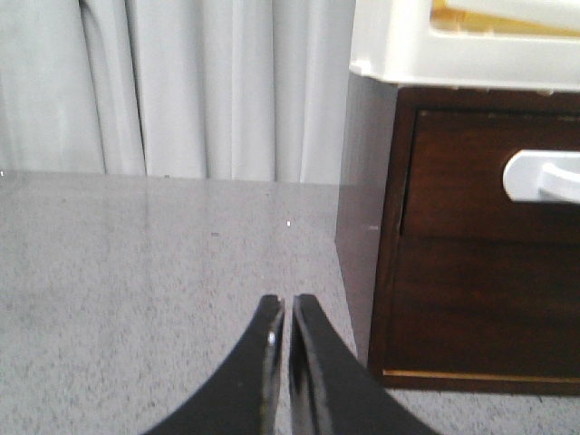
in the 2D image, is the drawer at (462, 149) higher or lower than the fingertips Higher.
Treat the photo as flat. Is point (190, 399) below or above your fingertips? Below.
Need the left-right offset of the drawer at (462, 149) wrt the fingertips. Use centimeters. Right by 10.6 centimeters.
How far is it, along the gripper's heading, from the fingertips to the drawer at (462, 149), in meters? 0.163 meters.
